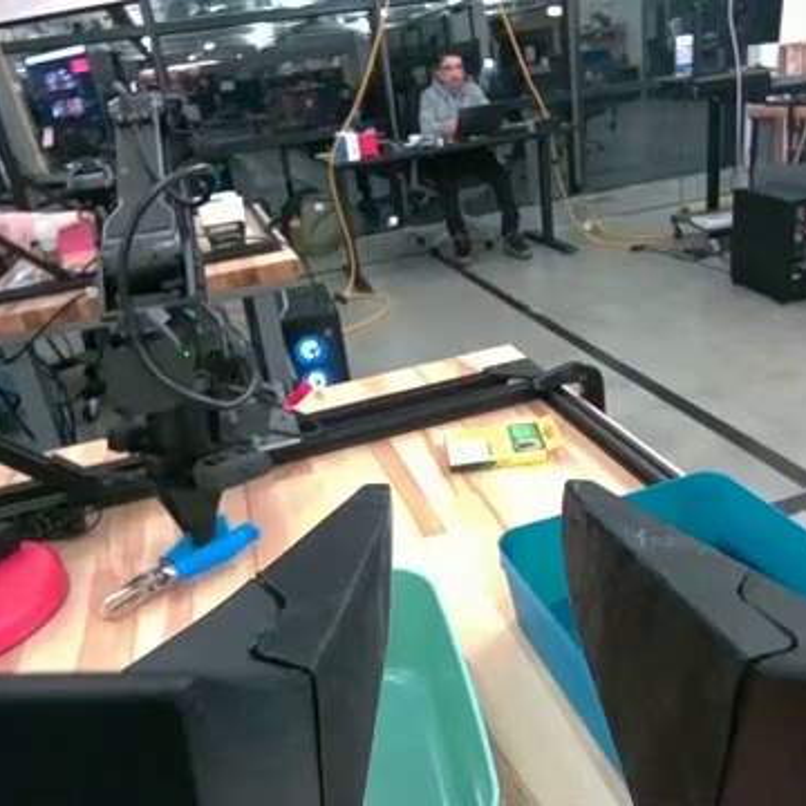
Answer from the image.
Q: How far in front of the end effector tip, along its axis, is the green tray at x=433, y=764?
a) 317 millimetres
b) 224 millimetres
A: b
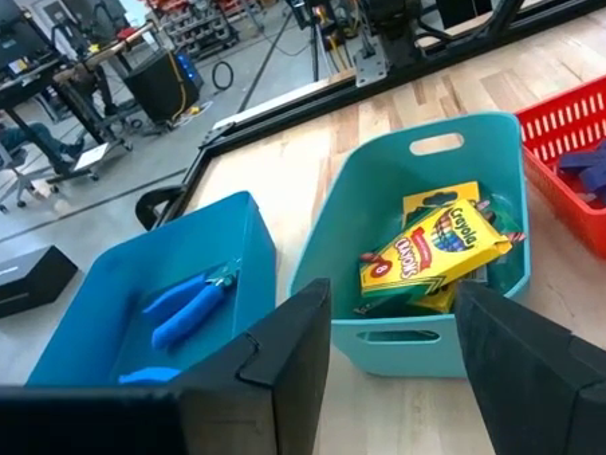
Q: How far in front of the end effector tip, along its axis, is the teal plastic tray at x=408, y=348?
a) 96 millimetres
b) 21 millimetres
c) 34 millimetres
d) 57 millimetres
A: a
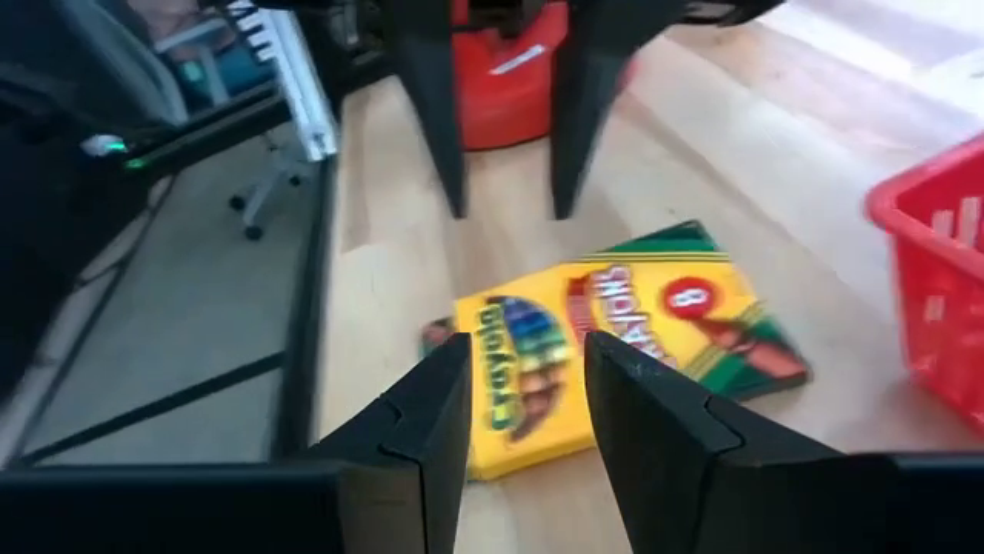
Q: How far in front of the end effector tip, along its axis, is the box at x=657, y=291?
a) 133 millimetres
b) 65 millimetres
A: b
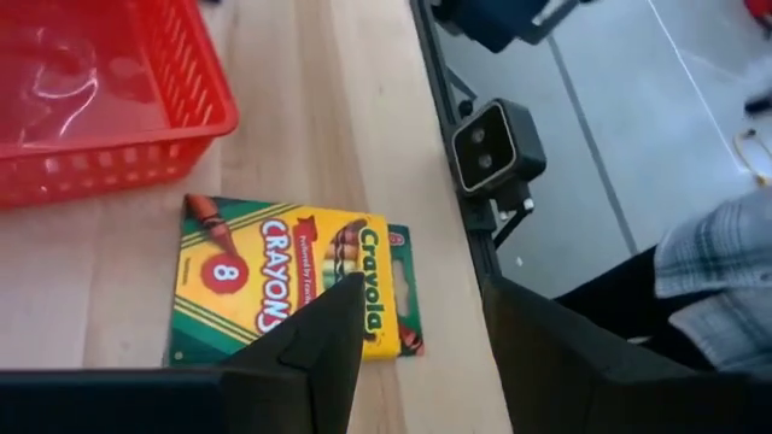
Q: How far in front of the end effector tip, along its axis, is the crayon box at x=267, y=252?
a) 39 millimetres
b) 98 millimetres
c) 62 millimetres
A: c
